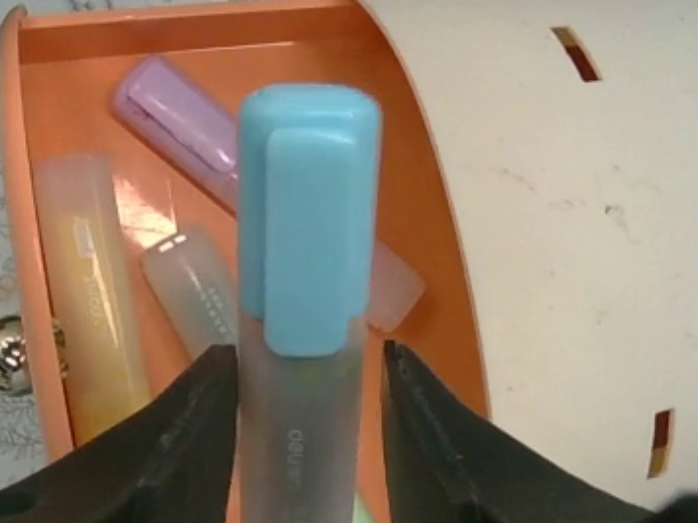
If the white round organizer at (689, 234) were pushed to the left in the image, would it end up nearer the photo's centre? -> yes
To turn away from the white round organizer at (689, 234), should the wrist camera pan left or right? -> left
